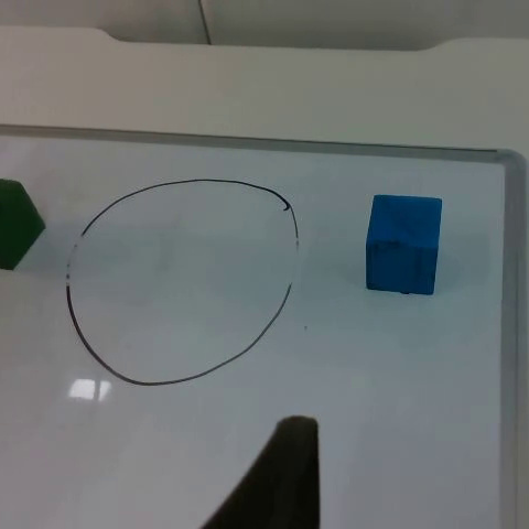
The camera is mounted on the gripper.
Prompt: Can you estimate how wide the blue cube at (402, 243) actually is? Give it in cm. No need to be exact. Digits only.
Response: 5

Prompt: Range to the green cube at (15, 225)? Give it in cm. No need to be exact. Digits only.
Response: 52

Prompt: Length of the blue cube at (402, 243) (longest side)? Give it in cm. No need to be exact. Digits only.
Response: 7

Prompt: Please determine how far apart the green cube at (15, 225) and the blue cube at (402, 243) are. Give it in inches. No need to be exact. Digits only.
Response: 12

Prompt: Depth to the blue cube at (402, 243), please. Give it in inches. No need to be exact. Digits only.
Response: 17

